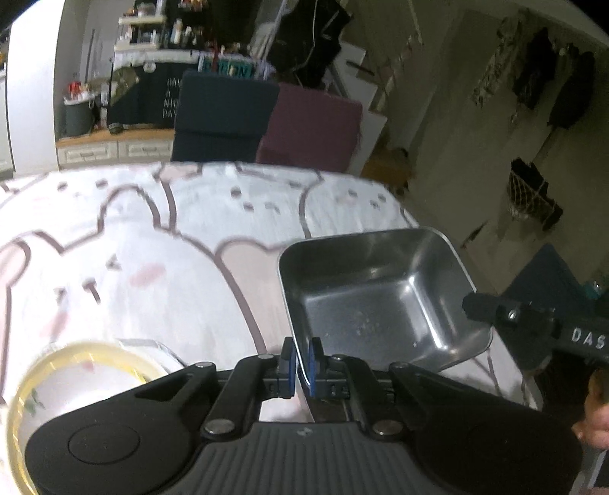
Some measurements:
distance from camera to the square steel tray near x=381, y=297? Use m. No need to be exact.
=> 0.2m
